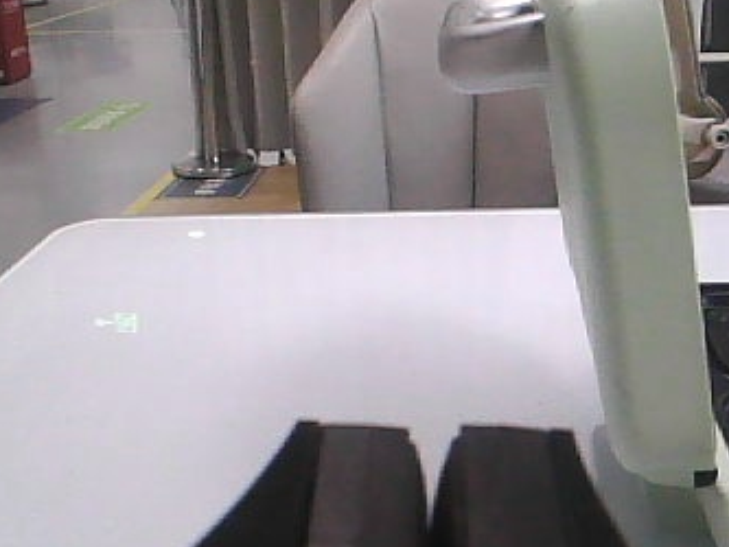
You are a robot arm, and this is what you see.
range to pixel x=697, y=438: 33.2 cm.
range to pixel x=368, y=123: 123.2 cm.
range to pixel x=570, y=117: 31.9 cm.
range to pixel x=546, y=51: 34.3 cm.
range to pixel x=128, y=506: 51.1 cm.
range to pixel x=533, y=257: 80.6 cm.
